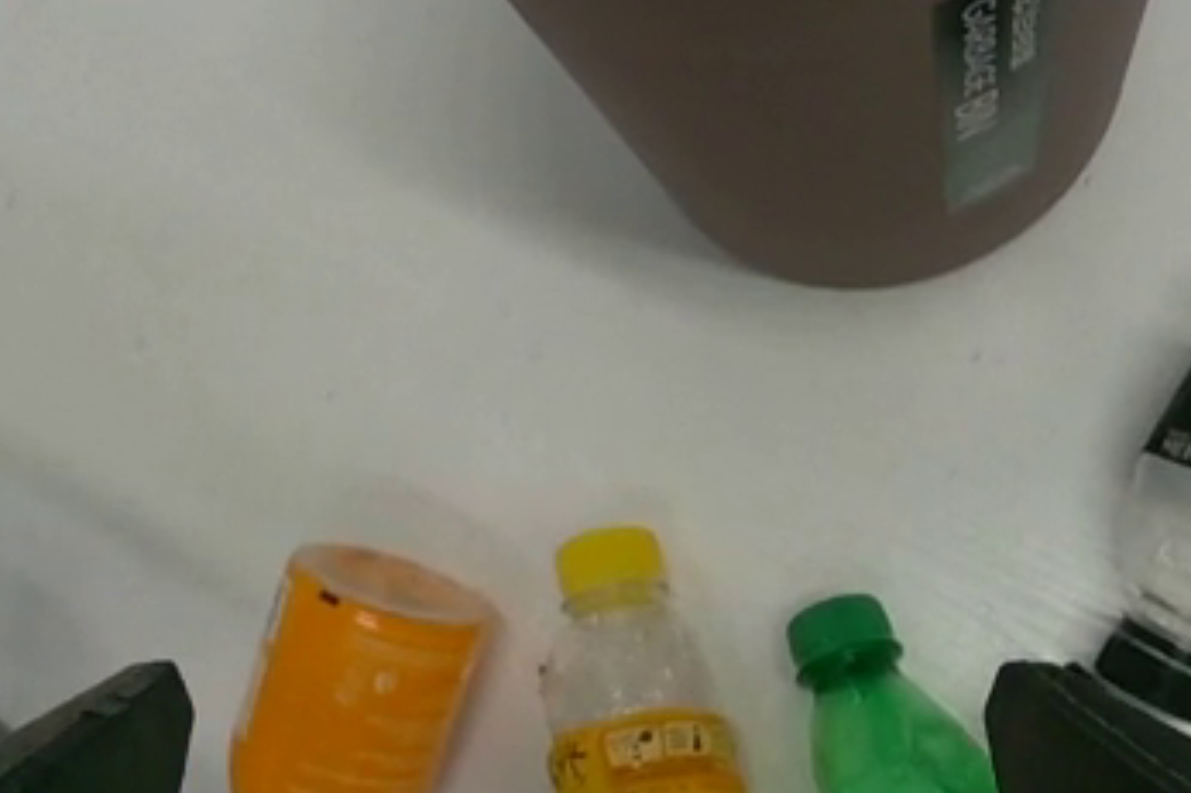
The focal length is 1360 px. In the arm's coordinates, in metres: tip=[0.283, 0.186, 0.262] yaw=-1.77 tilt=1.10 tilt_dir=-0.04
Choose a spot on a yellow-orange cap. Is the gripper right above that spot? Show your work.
Yellow-orange cap: pixel (619, 557)
Going straight down, the gripper lands at: (852, 758)
Offset right in the image ≈ -0.067 m
Offset up in the image ≈ 0.061 m
Image right, in the arm's axes = (cos(yaw), sin(yaw)) = (cos(-1.77), sin(-1.77)) = (-0.198, -0.980)
Image up, in the arm's axes = (-sin(yaw), cos(yaw)) = (0.980, -0.198)
Move = offset right × image right + offset up × image up = -0.067 × (-0.198, -0.980) + 0.061 × (0.980, -0.198) = (0.073, 0.054) m
Target = tip + move = (0.283, 0.186) + (0.073, 0.054) = (0.356, 0.240) m
Length of the move = √(0.073² + 0.054²) = 0.091 m
Lined up (within 0.02 m)? 0.091 ≥ 0.02, so no
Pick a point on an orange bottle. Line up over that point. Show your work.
Orange bottle: pixel (372, 643)
Going straight down, the gripper lands at: (852, 758)
Offset right in the image ≈ -0.128 m
Offset up in the image ≈ 0.033 m
Image right, in the arm's axes = (cos(yaw), sin(yaw)) = (cos(-1.77), sin(-1.77)) = (-0.198, -0.980)
Image up, in the arm's axes = (-sin(yaw), cos(yaw)) = (0.980, -0.198)
Move = offset right × image right + offset up × image up = -0.128 × (-0.198, -0.980) + 0.033 × (0.980, -0.198) = (0.058, 0.119) m
Target = tip + move = (0.283, 0.186) + (0.058, 0.119) = (0.341, 0.305) m
Length of the move = √(0.058² + 0.119²) = 0.132 m
Lined up before moving (within 0.02 m)? 0.132 ≥ 0.02, so no
